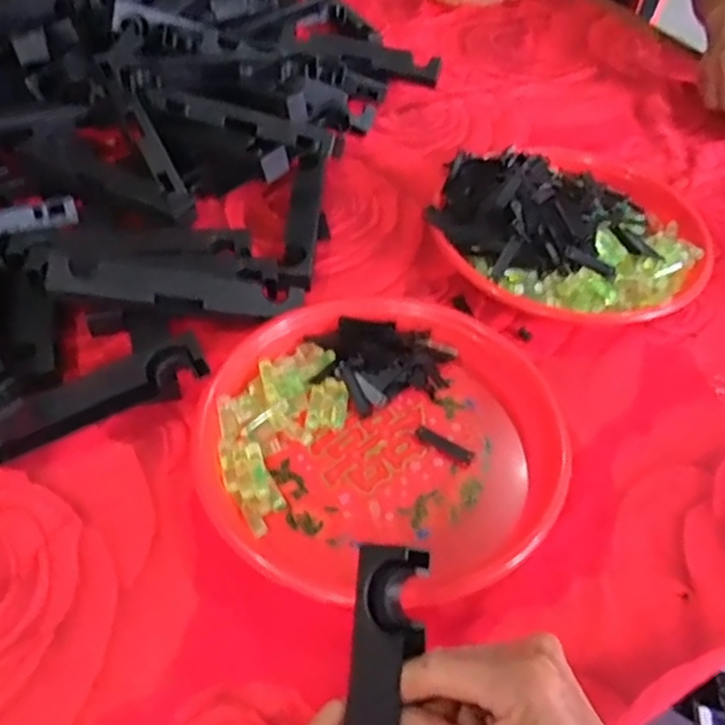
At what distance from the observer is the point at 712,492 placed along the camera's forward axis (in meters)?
0.494

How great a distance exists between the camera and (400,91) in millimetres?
823

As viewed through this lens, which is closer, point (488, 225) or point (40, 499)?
point (40, 499)

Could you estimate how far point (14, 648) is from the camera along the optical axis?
406 mm

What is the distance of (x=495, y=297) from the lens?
23.39 inches

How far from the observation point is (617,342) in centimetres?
57.4

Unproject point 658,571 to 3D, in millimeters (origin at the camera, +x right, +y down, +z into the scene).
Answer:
(193, 136, 447)

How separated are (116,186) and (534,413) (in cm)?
43.2

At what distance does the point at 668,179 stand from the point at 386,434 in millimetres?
466

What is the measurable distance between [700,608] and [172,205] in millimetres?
537

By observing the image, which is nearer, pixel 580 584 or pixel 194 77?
pixel 580 584

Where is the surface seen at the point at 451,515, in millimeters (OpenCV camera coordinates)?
(60, 103, 460)

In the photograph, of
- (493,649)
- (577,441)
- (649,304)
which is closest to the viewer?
(493,649)

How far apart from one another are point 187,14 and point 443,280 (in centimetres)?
43.7

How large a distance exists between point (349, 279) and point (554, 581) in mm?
319

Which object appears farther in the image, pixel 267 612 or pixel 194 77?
pixel 194 77

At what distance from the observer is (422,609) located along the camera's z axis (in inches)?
16.10

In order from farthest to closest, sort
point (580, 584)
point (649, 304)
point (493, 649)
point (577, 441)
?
1. point (649, 304)
2. point (577, 441)
3. point (580, 584)
4. point (493, 649)

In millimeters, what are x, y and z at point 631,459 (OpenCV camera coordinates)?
(196, 70, 499)

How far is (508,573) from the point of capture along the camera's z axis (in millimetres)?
436

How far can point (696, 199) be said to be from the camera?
731 mm

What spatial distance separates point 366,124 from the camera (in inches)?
30.50

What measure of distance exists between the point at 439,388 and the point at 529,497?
0.108 metres
